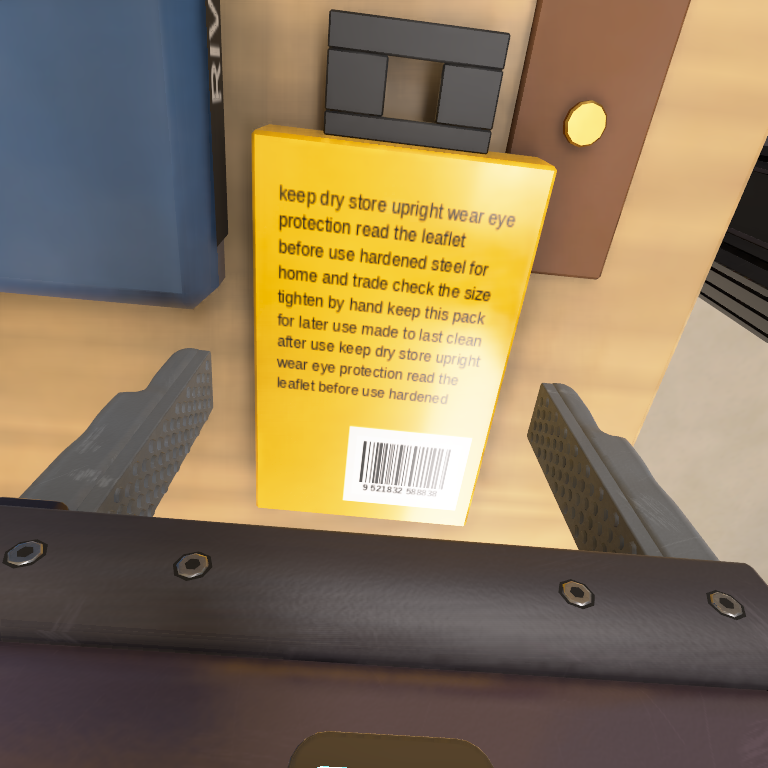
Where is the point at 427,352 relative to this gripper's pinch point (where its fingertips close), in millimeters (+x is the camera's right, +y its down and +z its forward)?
(16, -13, 2)

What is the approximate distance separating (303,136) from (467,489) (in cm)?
12.8

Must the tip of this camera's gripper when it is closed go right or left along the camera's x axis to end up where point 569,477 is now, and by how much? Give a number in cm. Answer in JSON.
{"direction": "right", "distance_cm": 5.0}

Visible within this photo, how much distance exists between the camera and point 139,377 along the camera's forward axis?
19.2cm

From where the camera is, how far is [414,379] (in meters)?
0.170

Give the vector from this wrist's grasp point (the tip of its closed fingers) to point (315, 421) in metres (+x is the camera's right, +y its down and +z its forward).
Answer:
(-0.021, 0.009, 0.015)

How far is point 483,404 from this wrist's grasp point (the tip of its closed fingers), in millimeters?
37

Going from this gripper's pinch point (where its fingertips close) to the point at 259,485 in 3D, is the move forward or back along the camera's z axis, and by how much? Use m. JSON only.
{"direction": "forward", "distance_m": 0.030}

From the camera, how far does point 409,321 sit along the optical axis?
0.160 m

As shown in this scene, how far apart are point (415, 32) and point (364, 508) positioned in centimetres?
15.0

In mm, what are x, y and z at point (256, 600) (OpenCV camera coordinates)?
(-15, 26, 64)

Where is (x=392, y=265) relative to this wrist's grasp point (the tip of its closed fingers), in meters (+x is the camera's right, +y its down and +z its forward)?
(0.005, -0.037, -0.012)

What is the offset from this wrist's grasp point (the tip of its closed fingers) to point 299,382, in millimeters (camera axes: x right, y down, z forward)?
(-25, -4, 8)

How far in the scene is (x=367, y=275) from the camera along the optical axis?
0.153 m

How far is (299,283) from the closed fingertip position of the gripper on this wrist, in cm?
4.1

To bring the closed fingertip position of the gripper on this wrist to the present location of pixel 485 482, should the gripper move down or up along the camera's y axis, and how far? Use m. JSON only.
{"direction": "down", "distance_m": 0.038}

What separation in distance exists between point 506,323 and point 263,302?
2.88 inches

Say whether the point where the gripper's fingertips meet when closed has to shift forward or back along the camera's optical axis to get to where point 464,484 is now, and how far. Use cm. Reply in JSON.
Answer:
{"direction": "forward", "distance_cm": 2.8}

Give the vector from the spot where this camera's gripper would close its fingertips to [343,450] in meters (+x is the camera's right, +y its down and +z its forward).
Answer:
(-0.012, 0.020, 0.021)

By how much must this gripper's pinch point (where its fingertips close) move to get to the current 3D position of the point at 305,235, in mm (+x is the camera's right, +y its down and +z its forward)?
(-19, -45, -16)
